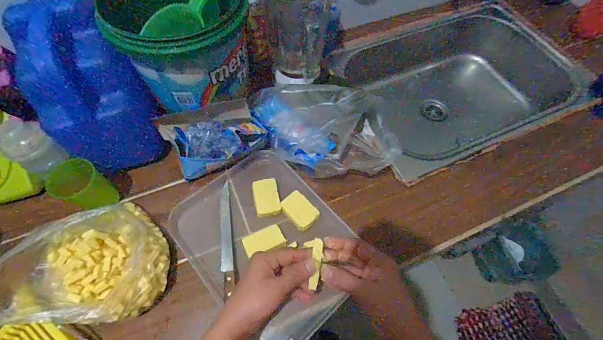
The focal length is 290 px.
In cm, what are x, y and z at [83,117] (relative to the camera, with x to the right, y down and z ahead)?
(-36.1, -8.7, 47.9)

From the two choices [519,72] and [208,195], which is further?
[519,72]

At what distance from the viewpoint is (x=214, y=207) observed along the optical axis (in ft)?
1.756

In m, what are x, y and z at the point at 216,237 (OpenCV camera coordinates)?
(-0.152, 0.121, 0.515)

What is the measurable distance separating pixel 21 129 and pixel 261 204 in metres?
0.387

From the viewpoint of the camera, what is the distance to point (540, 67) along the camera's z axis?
0.837 m

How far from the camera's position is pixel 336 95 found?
563 millimetres

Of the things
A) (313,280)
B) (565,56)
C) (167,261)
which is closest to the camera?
(313,280)

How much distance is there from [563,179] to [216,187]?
729 millimetres

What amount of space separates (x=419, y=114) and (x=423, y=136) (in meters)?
0.071

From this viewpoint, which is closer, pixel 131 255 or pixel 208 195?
pixel 131 255

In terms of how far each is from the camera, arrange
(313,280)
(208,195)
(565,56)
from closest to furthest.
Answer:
(313,280)
(208,195)
(565,56)

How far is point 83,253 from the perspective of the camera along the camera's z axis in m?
0.399

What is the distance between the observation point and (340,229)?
1.667 ft

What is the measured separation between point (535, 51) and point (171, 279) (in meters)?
1.091

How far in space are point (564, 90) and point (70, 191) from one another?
1186mm

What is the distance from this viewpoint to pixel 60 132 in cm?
46.6

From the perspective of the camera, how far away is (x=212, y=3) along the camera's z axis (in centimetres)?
49.4

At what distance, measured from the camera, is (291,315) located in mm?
453

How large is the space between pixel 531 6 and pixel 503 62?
15.1 cm

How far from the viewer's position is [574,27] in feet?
2.568

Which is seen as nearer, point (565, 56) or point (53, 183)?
point (53, 183)

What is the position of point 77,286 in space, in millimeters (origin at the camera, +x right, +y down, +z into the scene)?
(-308, 160, 396)
